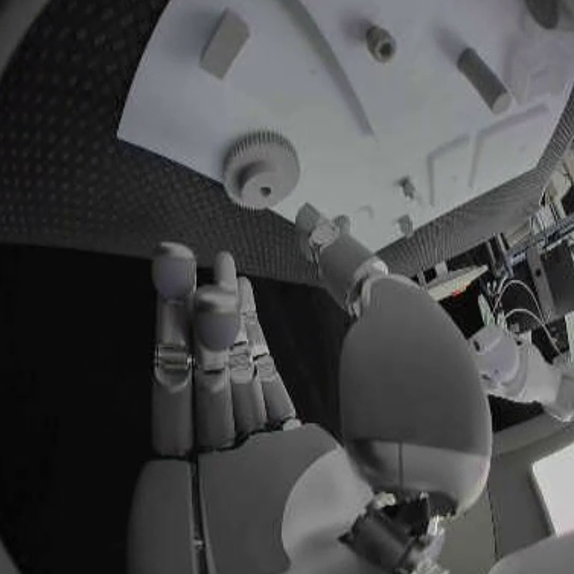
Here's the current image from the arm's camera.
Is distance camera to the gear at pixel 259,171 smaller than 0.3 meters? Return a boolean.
true
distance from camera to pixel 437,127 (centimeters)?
Roughly 13.5 centimeters from the viewpoint.
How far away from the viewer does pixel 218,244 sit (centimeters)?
Somewhere near 23.6 centimeters.
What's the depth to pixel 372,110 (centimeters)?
Pixel 372,110 sits about 11.4 centimeters away.
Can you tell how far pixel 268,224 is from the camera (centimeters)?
Around 23.2 centimeters.
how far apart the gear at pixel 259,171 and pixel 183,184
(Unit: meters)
About 0.068 meters.
